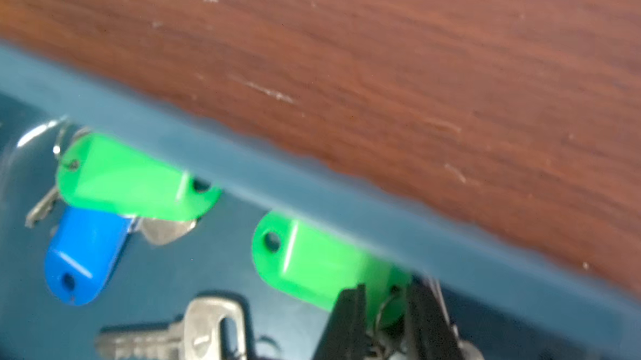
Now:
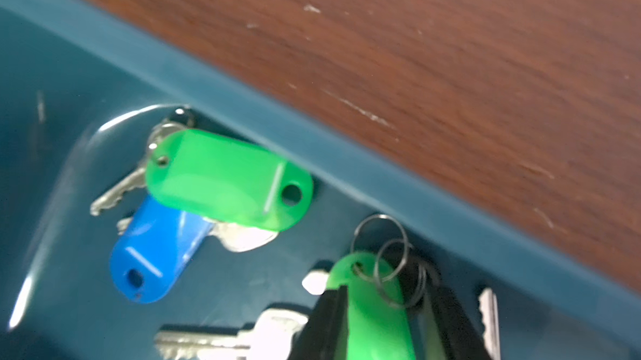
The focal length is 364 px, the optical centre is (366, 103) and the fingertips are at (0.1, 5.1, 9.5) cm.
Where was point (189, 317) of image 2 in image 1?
[123, 316]
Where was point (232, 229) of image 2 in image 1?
[152, 223]
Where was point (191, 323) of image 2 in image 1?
[126, 321]
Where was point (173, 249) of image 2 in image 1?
[100, 249]
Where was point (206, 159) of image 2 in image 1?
[116, 157]
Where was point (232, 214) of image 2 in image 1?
[144, 207]
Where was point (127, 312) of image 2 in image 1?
[65, 316]
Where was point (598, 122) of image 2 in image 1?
[500, 67]
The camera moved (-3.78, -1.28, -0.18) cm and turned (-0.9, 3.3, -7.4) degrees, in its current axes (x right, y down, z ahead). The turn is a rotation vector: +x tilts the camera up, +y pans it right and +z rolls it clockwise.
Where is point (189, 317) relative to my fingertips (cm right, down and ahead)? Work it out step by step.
Same point in image 1: (123, 316)
Lens distortion: small
With the camera's turn undone = (123, 316) rotated by (0.9, -3.3, 7.4) degrees = (67, 282)
Disparity in x = 67 − 189 = -122 px
Pixels from centre = 67 − 366 = -299 px
Depth = (focal length × move right − pixels from centre × move ahead) ÷ disparity = (364 × (-3.78) − (-299) × (-0.18)) ÷ (-122) = (-1375.92 − 53.82) ÷ (-122) = -1429.74 ÷ (-122) = 11.7 cm
Right of the camera ≈ -5.7 cm
Down from the camera ≈ 6.5 cm
From the fingertips = (right, down, depth) − fingertips = (-5.7, 6.5, 11.7) − (0.1, 5.1, 9.5) = (-5.8, 1.4, 2.2) cm
Would the fingertips close on that exact spot? no
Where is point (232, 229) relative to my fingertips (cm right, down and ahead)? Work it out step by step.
Same point in image 1: (152, 223)
Lens distortion: small
With the camera's turn undone = (152, 223) rotated by (0.9, -3.3, 7.4) degrees = (110, 190)
Disparity in x = 110 − 232 = -122 px
Pixels from centre = 110 − 366 = -256 px
Depth = (focal length × move right − pixels from centre × move ahead) ÷ disparity = (364 × (-3.78) − (-256) × (-0.18)) ÷ (-122) = (-1375.92 − 46.08) ÷ (-122) = -1422 ÷ (-122) = 11.7 cm
Right of the camera ≈ -4.3 cm
Down from the camera ≈ 3.8 cm
From the fingertips = (right, down, depth) − fingertips = (-4.3, 3.8, 11.7) − (0.1, 5.1, 9.5) = (-4.4, -1.3, 2.2) cm
Would the fingertips close on that exact spot? no
